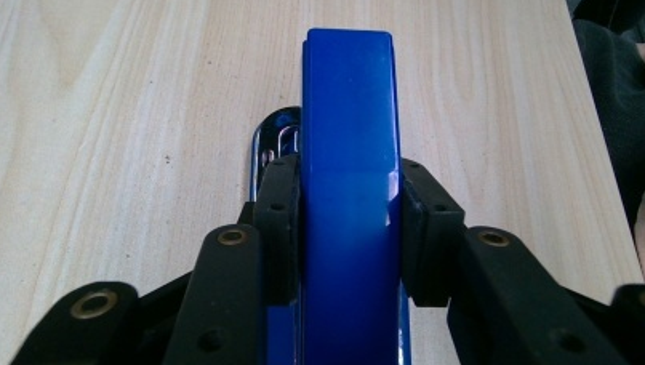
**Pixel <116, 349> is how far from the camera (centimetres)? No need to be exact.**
Pixel <116, 349> sits about 5 centimetres away.

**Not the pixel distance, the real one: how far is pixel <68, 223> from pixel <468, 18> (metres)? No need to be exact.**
The distance is about 0.20 metres.

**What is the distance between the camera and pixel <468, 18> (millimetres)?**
About 179 millimetres from the camera.

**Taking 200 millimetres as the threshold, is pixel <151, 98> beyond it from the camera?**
No

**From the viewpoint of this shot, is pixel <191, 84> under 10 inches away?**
Yes

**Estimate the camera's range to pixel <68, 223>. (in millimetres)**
It's 128 millimetres away.

